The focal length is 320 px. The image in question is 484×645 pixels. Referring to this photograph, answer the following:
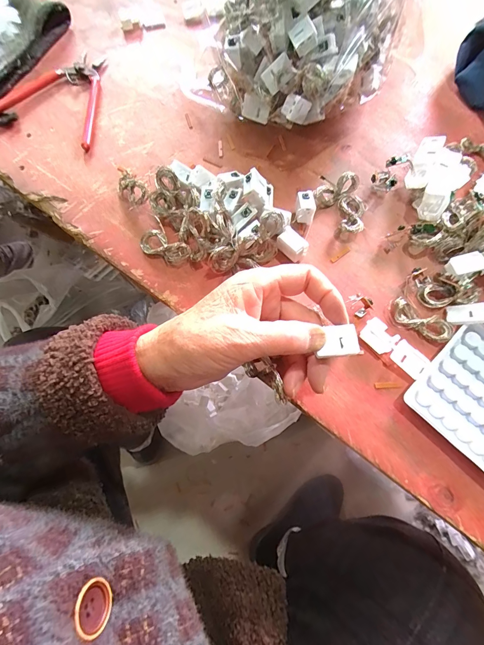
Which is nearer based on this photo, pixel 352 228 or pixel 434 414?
pixel 434 414

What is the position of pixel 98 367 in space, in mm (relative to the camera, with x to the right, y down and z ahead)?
(-93, 29, 207)

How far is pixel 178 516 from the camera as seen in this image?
0.678 m

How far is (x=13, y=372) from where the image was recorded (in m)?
0.225

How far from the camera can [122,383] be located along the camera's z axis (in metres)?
0.207

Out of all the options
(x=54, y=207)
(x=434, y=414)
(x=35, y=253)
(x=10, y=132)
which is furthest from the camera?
(x=35, y=253)

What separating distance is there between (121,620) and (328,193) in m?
0.348

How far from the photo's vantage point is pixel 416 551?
0.262m

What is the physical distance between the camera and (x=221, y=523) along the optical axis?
0.674 m

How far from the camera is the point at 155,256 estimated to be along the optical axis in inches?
11.34

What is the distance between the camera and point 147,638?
17.4cm

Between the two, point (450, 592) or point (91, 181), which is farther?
point (91, 181)

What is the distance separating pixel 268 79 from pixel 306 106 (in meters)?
0.042

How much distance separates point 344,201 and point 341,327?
163 millimetres

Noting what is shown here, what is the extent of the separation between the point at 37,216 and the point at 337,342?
714mm

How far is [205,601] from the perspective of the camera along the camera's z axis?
0.953 ft

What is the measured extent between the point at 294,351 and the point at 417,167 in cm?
24.6

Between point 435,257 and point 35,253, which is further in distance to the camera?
point 35,253

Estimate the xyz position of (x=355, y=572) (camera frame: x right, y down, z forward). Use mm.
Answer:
(96, 211, 268)

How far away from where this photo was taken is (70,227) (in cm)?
30.2

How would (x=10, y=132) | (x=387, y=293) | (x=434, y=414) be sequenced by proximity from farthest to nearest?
(x=10, y=132) → (x=387, y=293) → (x=434, y=414)

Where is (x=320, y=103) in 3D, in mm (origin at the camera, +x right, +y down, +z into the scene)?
(75, -208, 301)

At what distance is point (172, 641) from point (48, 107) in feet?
1.651
